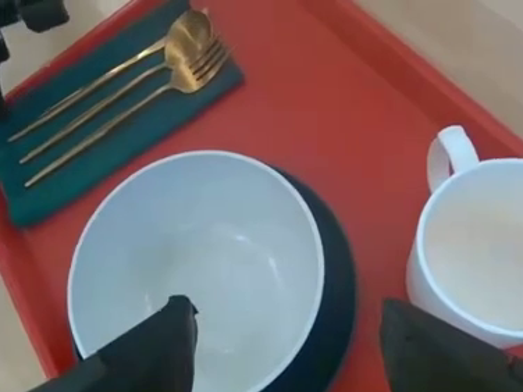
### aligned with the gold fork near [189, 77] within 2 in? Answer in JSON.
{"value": false}

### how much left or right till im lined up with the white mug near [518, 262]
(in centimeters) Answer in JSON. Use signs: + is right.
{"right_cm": 13.2}

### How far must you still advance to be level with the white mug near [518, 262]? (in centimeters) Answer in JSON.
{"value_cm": 12.4}

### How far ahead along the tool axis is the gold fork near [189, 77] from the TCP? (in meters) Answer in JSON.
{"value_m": 0.323}

